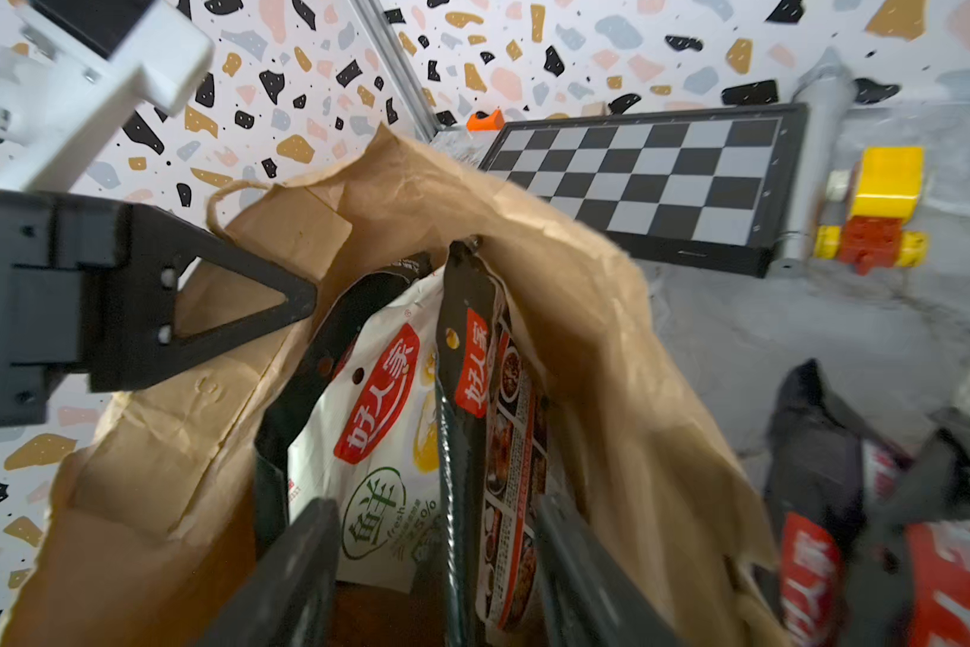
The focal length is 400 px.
Query: left or right of the jaws: the chessboard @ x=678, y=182
Result: right
Query: How far in front of the tool tip does the chessboard sit along the approach axis, ignoring sideways offset in cm?
Result: 35.9
